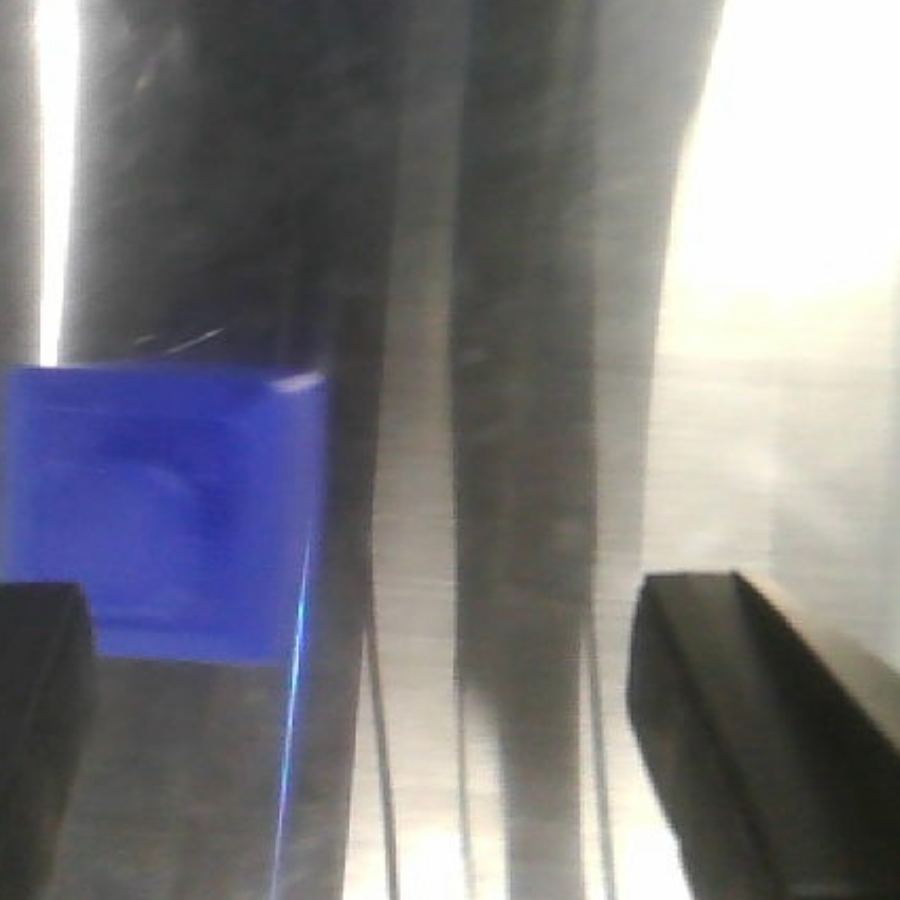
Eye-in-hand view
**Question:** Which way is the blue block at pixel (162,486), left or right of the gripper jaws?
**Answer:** Left

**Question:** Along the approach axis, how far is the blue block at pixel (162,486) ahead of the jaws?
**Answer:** 6.6 centimeters

